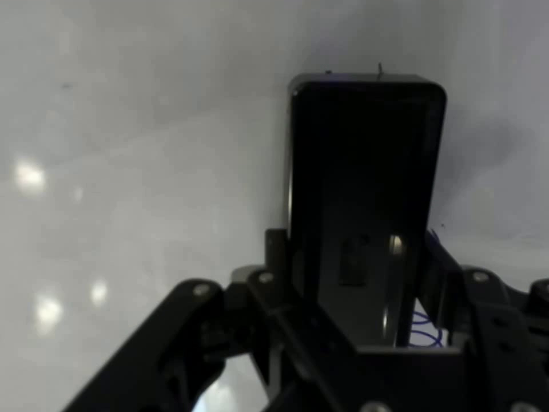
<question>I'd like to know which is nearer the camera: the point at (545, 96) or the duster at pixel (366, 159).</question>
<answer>the duster at pixel (366, 159)</answer>
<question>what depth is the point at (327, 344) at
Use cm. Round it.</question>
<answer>9 cm</answer>
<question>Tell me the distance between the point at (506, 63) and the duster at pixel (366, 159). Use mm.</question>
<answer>82 mm</answer>
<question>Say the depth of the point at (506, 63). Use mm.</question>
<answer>169 mm</answer>
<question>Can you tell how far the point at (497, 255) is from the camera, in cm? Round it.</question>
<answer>20 cm</answer>
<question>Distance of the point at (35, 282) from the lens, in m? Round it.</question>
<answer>0.16 m</answer>
